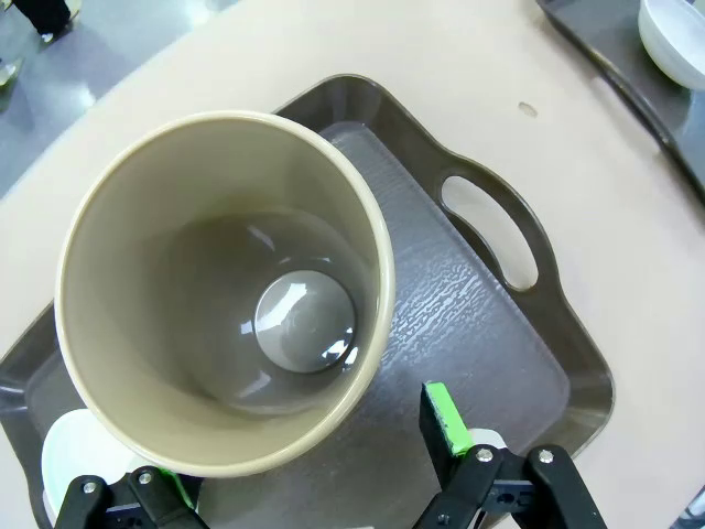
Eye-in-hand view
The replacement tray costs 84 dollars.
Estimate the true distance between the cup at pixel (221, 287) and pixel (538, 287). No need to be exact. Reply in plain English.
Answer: Straight-line distance, the cup at pixel (221, 287) to pixel (538, 287): 181 mm.
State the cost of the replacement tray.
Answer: 84 dollars
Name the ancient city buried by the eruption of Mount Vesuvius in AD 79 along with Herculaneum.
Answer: Pompeii
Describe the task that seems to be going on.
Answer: Handling containers on a tray, apparently.
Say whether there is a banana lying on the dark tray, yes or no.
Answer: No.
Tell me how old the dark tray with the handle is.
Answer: Can't tell from the photo.
